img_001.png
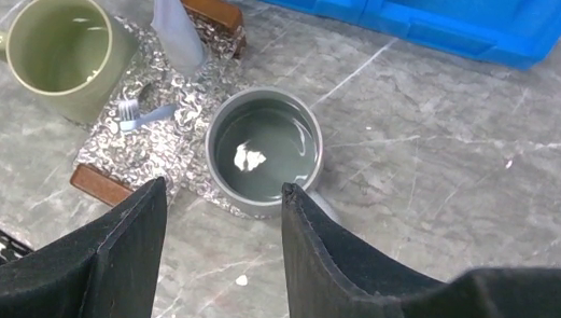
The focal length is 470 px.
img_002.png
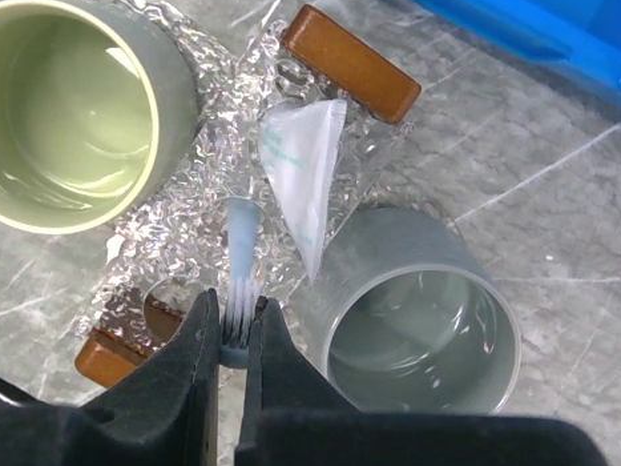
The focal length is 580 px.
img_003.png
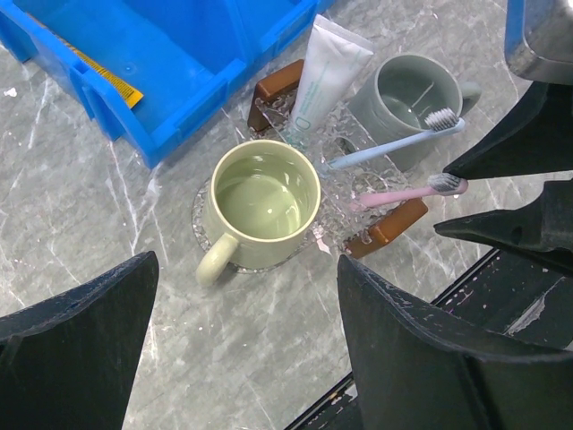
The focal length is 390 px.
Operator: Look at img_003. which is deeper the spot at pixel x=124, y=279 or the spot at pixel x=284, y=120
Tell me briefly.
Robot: The spot at pixel x=284, y=120, it's more distant.
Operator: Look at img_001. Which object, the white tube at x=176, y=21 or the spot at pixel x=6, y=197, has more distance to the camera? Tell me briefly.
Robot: The spot at pixel x=6, y=197 is further away.
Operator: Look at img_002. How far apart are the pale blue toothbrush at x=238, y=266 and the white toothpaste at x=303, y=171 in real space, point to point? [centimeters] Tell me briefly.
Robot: They're about 3.9 centimeters apart.
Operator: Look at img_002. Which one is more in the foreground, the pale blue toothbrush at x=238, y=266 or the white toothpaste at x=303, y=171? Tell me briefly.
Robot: That's the pale blue toothbrush.
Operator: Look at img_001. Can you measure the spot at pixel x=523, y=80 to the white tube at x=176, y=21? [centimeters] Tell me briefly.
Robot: Looks like 33.1 centimeters.
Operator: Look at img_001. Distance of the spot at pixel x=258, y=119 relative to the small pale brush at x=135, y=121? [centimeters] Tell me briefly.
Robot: Estimated: 10.6 centimeters.
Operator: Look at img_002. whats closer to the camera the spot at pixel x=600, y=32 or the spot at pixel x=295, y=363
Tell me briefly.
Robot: The spot at pixel x=295, y=363 is in front.
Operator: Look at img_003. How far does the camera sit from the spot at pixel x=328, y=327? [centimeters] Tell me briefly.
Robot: Around 38.4 centimeters.
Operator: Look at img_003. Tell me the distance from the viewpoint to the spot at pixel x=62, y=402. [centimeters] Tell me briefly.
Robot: 7.6 centimeters from the camera.
